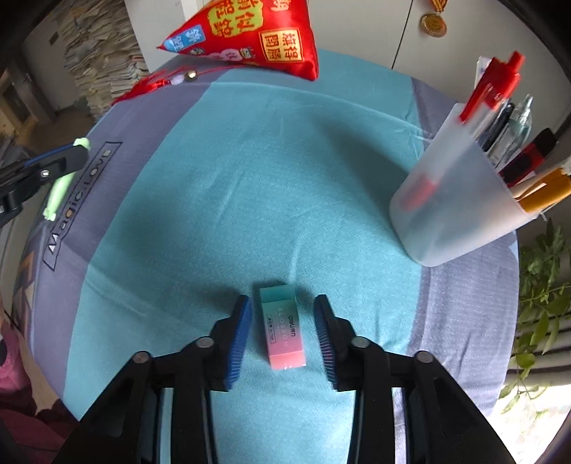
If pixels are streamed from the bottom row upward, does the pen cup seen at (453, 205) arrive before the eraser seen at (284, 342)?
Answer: no
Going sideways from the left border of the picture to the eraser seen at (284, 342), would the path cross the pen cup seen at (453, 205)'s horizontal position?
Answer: no
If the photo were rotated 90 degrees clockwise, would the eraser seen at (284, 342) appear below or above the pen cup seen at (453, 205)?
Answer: above
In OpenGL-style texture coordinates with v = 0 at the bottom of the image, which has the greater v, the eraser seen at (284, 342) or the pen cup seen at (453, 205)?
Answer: the pen cup
